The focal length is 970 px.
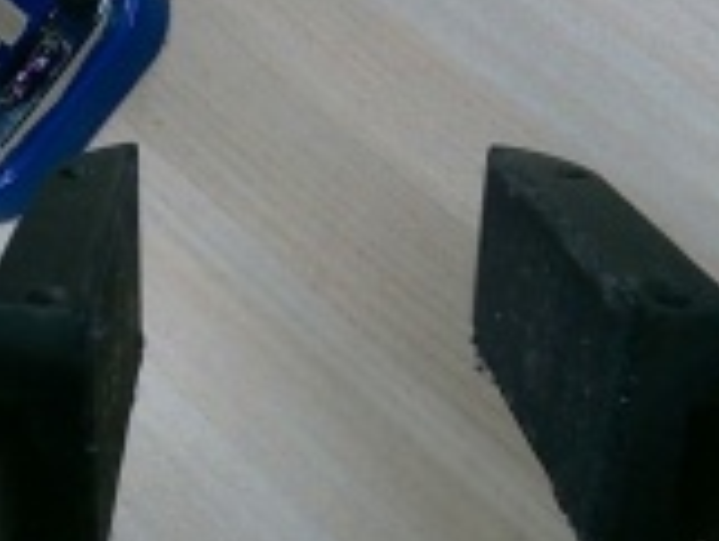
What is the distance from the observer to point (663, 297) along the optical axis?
7.4cm

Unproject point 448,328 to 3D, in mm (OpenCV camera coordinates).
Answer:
(14, 9, 161)

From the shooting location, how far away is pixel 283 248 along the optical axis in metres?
0.165

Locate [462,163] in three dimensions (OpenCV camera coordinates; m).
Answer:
(0.016, -0.018, 0.164)

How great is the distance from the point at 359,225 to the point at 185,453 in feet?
0.157

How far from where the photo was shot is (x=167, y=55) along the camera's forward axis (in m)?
0.171

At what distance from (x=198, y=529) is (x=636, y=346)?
106mm

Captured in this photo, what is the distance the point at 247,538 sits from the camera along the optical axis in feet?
0.529

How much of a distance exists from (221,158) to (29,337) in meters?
0.101

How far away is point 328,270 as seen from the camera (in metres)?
0.164

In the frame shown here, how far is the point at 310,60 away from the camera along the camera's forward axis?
6.62 inches

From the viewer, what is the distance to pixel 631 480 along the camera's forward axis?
0.078m

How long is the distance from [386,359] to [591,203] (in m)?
0.077

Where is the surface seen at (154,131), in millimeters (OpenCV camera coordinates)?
(-37, -25, 170)

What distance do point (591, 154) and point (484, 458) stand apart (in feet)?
0.168

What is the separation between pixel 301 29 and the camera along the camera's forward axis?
0.169 meters

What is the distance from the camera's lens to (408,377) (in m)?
0.161

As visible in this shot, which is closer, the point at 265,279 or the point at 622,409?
the point at 622,409

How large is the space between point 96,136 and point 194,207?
0.073 feet

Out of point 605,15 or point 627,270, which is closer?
point 627,270
